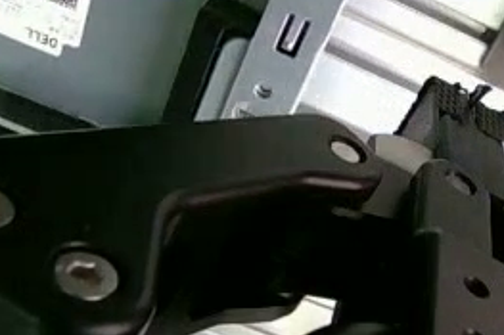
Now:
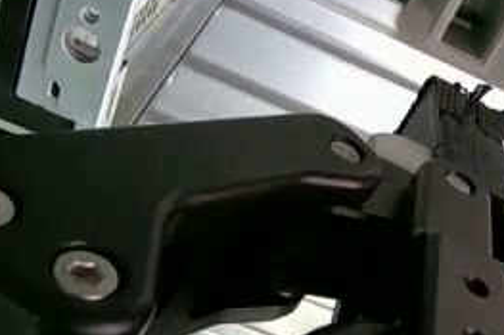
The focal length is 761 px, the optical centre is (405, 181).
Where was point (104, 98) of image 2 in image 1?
hidden
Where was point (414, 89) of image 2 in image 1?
hidden
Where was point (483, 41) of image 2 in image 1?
out of view
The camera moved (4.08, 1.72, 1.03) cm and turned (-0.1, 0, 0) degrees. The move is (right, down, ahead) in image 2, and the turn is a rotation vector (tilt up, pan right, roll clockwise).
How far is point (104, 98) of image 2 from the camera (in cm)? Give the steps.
Match in image 1: hidden, so can't triangulate
Depth ≈ 19.9 cm
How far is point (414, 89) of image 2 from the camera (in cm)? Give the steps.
Match in image 1: hidden, so can't triangulate
Depth ≈ 38.3 cm
